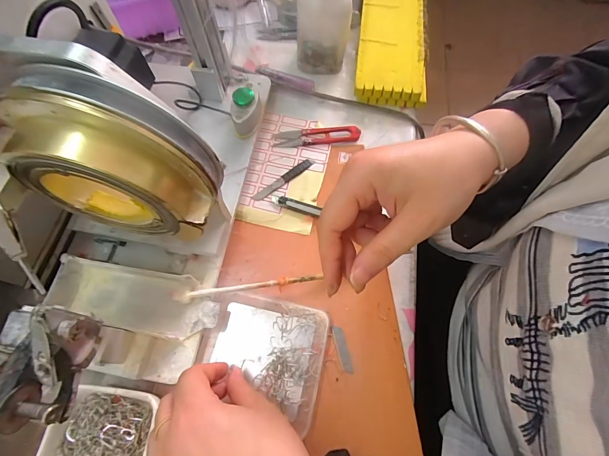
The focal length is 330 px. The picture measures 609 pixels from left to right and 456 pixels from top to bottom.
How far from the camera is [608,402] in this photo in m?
0.15

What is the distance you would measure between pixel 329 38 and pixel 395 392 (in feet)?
1.24

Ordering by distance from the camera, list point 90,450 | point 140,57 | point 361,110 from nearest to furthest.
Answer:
1. point 90,450
2. point 140,57
3. point 361,110

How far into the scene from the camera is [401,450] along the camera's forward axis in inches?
10.21

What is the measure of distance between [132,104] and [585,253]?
0.25 metres

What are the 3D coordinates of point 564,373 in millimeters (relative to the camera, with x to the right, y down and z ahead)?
(137, 77, 171)

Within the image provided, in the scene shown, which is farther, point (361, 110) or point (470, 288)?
point (361, 110)

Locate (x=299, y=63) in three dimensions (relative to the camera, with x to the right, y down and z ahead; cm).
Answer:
(-0.7, -21.2, 42.1)

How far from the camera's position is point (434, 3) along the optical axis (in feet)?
4.92

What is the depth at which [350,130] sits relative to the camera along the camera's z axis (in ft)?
1.25

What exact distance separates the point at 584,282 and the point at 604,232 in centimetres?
2.8

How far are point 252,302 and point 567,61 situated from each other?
1.054 feet

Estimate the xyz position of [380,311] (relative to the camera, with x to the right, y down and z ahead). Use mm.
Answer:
(72, 78, 305)

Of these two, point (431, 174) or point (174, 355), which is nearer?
point (431, 174)

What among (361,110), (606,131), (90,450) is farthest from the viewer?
(361,110)

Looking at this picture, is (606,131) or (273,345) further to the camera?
(273,345)

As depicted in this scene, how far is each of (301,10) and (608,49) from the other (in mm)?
277

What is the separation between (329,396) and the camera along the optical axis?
0.28 m

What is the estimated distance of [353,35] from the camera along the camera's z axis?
448 mm

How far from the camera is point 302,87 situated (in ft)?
1.32

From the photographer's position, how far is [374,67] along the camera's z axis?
1.298ft

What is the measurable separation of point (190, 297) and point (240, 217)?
98 mm

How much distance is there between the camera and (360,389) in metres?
0.28
